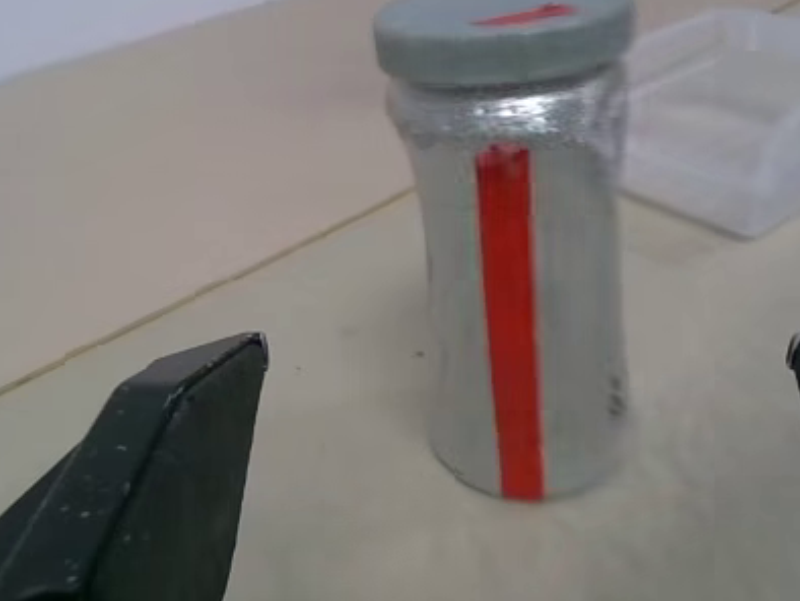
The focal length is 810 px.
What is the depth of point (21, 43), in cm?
57.1
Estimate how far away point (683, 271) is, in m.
0.26
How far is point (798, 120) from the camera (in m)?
0.26
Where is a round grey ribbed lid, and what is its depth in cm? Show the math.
Location: (532, 27)
Edges: (377, 40), (631, 18)
Span in pixels = sqrt((631 - 377)^2 + (40 - 18)^2) = 255 px
Physical span: about 4.7 cm
Depth = focal length * physical span / span in pixels = 810 * 4.7 / 255 = 14.9 cm
